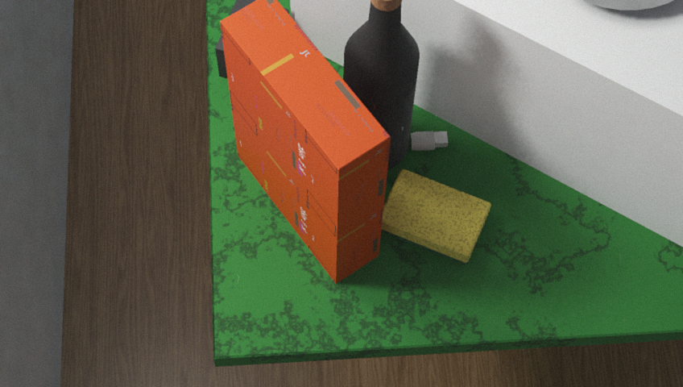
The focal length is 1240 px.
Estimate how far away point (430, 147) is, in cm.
139.1
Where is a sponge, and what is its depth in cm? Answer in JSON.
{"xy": [434, 216], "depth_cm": 133.7}
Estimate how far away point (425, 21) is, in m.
1.28
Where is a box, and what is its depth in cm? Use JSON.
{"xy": [306, 137], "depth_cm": 111.9}
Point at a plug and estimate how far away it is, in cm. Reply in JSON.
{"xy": [428, 140], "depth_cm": 138.8}
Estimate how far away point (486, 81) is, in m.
1.30
